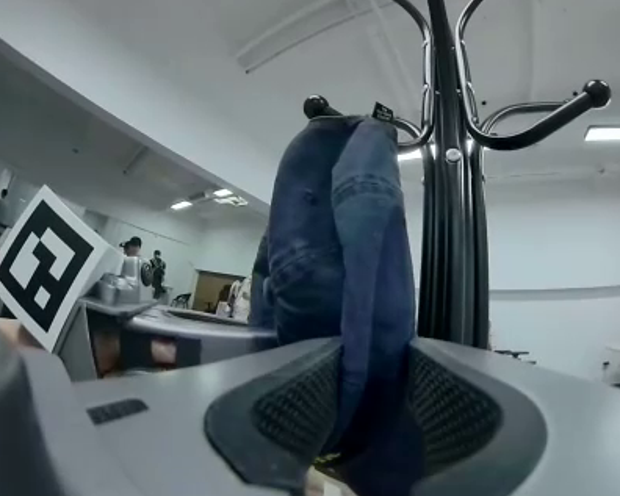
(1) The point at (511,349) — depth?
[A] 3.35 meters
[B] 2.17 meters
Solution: B
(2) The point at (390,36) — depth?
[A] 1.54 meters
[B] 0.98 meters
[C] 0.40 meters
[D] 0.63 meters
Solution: A
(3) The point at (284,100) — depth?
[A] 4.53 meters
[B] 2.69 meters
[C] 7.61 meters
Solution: B
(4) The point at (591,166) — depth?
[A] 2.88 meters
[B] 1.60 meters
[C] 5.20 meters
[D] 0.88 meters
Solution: B
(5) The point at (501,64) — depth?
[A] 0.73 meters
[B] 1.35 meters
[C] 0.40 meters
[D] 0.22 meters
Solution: B
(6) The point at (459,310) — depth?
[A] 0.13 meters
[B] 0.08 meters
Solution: A
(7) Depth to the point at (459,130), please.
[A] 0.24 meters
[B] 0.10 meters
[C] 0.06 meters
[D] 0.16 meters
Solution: D
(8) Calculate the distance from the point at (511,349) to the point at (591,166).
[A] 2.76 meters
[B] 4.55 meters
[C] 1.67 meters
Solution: A
